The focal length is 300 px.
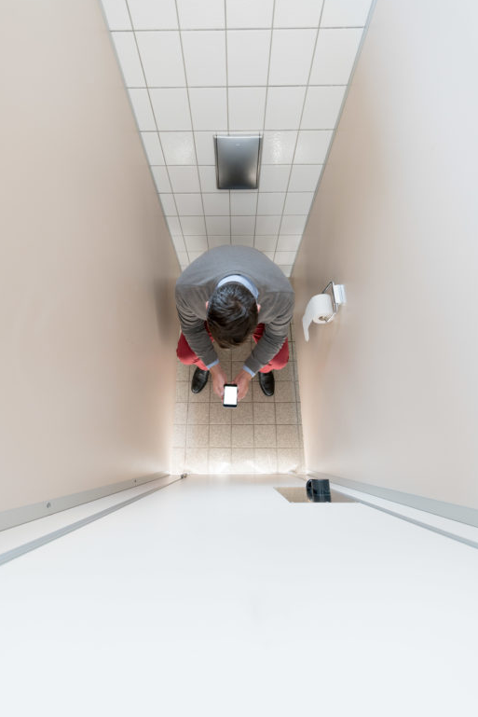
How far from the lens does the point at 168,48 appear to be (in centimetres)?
144

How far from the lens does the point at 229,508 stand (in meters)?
0.74

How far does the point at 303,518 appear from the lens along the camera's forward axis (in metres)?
0.63

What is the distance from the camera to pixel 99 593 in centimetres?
33

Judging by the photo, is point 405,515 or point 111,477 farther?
point 111,477

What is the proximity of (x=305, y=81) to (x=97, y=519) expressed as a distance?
6.86ft

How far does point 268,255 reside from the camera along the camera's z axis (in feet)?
9.29

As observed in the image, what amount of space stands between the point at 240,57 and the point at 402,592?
205cm

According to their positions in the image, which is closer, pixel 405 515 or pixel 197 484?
pixel 405 515

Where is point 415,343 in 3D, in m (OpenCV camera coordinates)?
(0.54, -0.05, 0.92)

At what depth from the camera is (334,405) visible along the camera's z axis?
174 cm

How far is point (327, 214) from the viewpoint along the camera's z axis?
191 cm

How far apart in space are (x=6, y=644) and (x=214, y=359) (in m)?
1.75

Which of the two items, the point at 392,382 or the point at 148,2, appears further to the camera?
the point at 148,2

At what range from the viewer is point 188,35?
139cm

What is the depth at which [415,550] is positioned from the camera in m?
0.45

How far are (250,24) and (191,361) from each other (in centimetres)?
183

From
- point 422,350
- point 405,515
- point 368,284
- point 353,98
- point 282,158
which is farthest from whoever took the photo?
point 282,158

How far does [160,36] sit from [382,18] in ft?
3.15

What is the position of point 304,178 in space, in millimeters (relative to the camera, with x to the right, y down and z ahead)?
(437, -1207, 2036)

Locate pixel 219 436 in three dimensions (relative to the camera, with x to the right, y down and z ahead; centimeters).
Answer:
(-17, 67, 260)

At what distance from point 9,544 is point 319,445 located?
1818mm

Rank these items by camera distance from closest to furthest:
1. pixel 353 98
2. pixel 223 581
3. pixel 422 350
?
pixel 223 581, pixel 422 350, pixel 353 98
